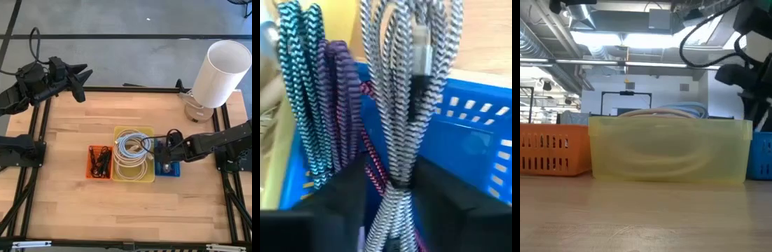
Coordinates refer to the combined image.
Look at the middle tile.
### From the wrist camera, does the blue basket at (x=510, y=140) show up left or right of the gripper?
right

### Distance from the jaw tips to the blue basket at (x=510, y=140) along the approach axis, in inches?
0.6

